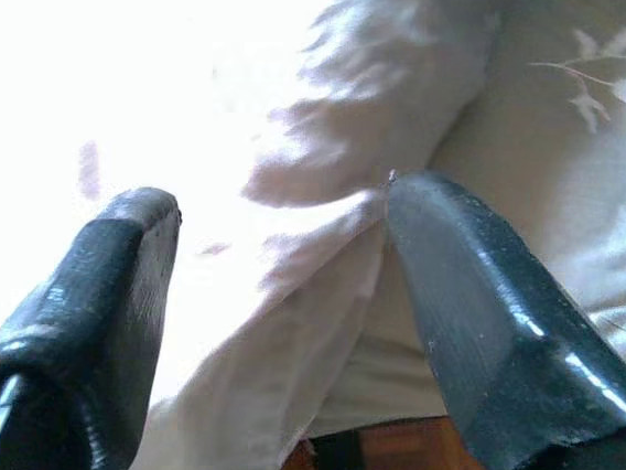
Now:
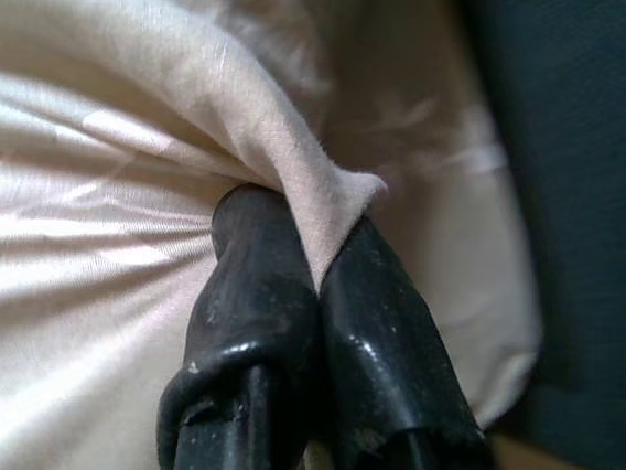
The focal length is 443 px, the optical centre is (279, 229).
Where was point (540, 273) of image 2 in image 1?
out of view
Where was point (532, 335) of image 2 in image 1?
out of view
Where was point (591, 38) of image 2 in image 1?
out of view
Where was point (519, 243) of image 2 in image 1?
out of view
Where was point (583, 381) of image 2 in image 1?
out of view
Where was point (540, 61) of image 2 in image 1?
out of view
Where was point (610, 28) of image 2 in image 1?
out of view
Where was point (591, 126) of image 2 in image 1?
out of view
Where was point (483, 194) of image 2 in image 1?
out of view
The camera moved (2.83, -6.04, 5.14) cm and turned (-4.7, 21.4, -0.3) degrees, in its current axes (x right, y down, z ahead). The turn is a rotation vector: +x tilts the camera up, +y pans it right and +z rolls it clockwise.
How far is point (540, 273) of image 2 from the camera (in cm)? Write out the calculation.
Match in image 1: out of view, so can't triangulate
Depth by eye ≈ 25.1 cm
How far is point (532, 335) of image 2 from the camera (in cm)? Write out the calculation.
Match in image 1: out of view, so can't triangulate
Depth by eye ≈ 26.4 cm
